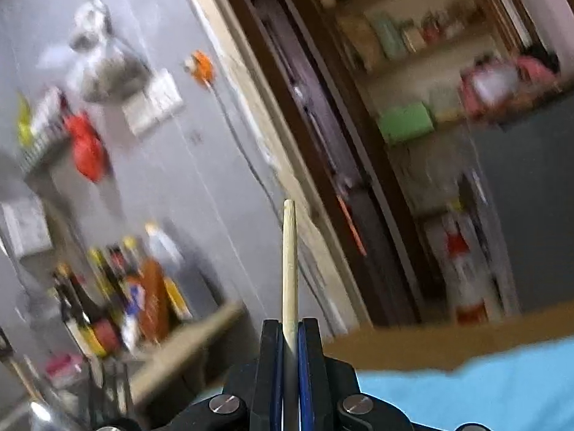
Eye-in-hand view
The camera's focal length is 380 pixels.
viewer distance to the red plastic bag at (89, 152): 864 mm
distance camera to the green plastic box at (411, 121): 1679 mm
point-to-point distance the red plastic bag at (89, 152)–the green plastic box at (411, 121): 1412 mm
